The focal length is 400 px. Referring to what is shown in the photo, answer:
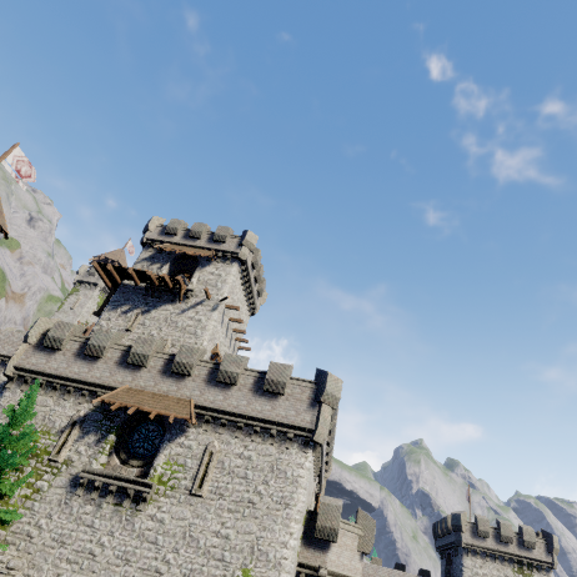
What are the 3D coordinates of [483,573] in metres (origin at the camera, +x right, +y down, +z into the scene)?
(21.79, 31.41, 45.99)

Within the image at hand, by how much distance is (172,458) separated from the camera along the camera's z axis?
78.5 feet

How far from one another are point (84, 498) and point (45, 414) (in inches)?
233

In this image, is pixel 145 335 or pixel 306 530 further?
pixel 145 335

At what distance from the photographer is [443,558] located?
53.4 meters

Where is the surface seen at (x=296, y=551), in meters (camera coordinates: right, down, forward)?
(0.51, 13.54, 22.14)

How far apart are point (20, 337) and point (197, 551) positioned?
110ft

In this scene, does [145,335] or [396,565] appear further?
[396,565]

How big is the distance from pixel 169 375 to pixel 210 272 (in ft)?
45.2

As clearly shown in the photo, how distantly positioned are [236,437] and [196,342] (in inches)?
459

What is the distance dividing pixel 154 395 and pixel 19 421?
6560mm

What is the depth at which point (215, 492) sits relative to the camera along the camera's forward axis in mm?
22804

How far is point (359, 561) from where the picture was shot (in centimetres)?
2585

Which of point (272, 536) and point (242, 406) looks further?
point (242, 406)

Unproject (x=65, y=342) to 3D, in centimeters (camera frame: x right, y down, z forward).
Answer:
(-1460, 344, 2790)

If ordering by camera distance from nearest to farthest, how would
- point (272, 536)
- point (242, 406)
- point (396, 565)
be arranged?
point (272, 536) < point (242, 406) < point (396, 565)

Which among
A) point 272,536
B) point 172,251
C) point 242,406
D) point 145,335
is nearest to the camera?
point 272,536

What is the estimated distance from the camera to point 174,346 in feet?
112

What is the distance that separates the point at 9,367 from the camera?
2725cm

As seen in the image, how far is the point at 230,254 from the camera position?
1533 inches

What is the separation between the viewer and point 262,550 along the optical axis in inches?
835

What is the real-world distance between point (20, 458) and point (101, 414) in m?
4.68

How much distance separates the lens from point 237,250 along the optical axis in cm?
3903
